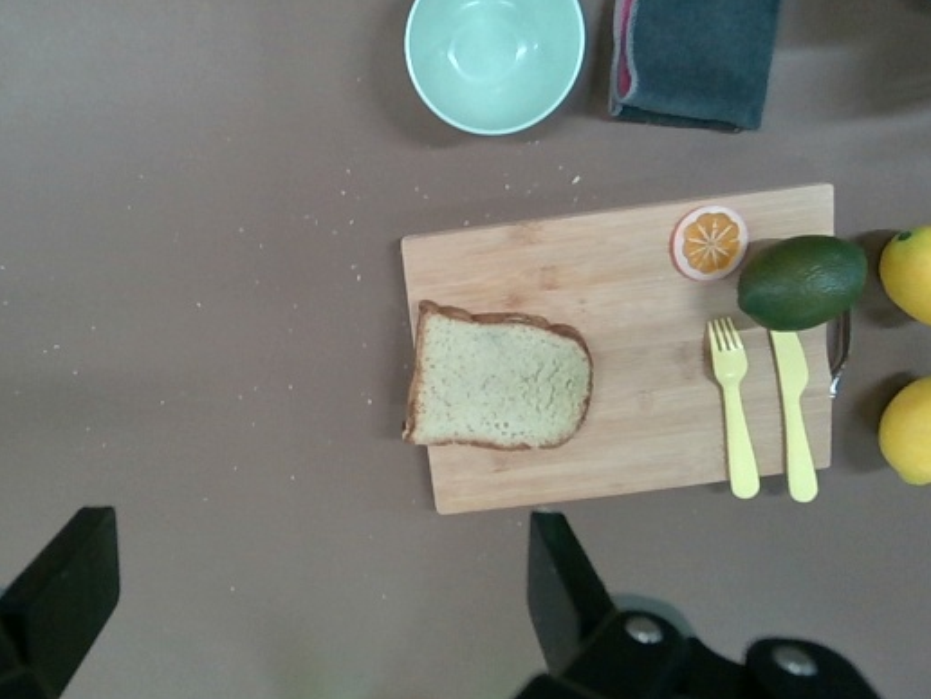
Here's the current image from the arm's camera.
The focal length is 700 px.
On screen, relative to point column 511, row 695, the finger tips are higher.
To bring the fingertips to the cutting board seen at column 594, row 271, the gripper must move 183 millimeters to the right, 18 millimeters up and 379 millimeters forward.
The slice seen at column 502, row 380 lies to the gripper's right.
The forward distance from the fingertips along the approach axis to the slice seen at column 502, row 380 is 376 millimeters.
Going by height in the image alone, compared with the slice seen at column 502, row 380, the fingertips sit lower.
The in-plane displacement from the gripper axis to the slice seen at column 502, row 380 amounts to 113 millimeters to the right and 67 millimeters down.
